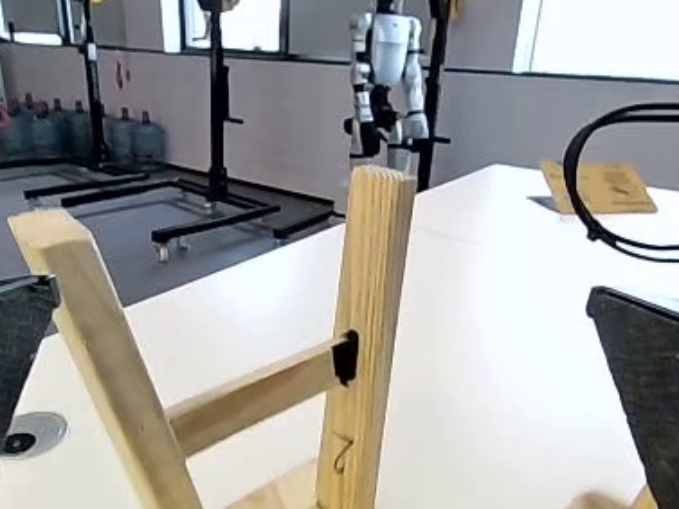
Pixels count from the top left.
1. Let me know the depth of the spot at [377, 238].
I'd say 8.5 in.
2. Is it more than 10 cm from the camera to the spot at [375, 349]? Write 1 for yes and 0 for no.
1
